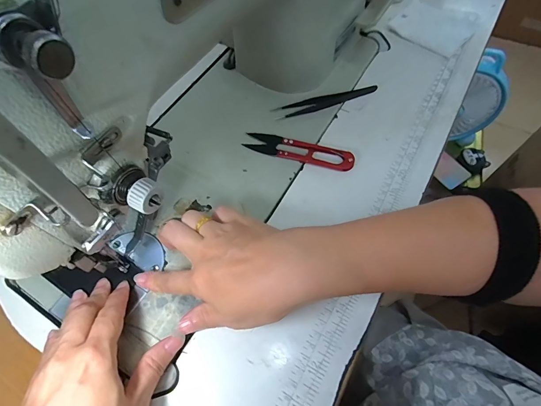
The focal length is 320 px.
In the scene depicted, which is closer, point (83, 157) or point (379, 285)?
point (83, 157)

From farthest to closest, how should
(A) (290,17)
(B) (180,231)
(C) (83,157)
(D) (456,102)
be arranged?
(D) (456,102) > (A) (290,17) > (B) (180,231) > (C) (83,157)

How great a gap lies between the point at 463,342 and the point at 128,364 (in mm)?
385

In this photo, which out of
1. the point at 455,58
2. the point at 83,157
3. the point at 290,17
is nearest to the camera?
the point at 83,157

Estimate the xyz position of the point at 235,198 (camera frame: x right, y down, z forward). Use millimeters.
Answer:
(-35, -5, 321)

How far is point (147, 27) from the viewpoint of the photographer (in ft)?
0.51

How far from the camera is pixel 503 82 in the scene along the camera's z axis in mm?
666

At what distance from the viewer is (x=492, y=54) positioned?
2.106 ft

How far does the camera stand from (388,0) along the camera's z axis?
0.36 metres

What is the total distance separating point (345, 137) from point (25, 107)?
0.957ft

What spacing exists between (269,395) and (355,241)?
13.7 centimetres

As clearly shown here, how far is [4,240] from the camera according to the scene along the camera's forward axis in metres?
0.15

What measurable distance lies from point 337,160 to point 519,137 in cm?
131.4

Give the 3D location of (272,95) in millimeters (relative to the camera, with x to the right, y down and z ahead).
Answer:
(3, -129, 383)

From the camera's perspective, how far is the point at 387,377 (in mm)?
381

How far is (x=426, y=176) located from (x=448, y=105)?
0.336 ft

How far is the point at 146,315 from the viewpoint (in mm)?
268

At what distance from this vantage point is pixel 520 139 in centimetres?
125.6

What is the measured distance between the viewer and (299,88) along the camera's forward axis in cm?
38.0

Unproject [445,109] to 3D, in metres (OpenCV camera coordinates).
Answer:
(0.199, -0.107, 0.363)

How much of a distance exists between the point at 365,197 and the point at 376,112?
4.69 inches

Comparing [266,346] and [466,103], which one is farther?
[466,103]

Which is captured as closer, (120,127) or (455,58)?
(120,127)
